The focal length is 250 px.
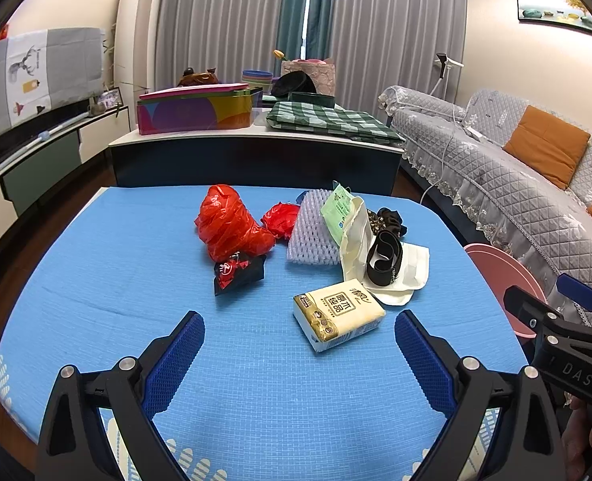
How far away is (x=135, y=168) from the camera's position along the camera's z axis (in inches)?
16.01

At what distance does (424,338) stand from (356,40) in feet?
7.826

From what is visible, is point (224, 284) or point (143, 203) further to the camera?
point (143, 203)

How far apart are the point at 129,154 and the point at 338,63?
2049mm

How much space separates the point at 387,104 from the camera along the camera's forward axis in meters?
1.533

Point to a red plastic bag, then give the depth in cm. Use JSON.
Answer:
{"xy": [229, 227], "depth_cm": 25.5}

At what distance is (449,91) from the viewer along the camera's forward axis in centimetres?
172.6

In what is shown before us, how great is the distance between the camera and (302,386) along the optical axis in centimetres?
17.8

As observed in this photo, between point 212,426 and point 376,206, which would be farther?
point 376,206

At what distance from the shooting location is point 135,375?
2.22 inches

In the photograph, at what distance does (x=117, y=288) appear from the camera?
230 mm

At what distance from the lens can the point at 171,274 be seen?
10.25 inches

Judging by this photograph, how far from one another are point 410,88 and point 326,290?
2.437 m

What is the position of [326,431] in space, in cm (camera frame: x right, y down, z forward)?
(2.2, 14.7, 14.6)

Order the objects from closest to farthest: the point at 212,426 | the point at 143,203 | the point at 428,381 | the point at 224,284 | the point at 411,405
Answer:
the point at 428,381
the point at 212,426
the point at 411,405
the point at 224,284
the point at 143,203

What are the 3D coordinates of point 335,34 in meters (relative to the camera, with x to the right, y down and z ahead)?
(0.325, -1.774, 1.536)

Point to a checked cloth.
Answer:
(329, 119)

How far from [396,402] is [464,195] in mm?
953

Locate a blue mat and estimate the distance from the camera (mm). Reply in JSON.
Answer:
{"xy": [101, 271], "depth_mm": 245}

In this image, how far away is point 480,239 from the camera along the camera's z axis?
0.743 metres

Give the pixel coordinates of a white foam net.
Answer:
(311, 235)

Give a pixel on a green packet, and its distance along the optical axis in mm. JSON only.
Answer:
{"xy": [337, 213], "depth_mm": 282}

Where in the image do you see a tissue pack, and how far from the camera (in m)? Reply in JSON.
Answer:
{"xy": [339, 313], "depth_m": 0.208}
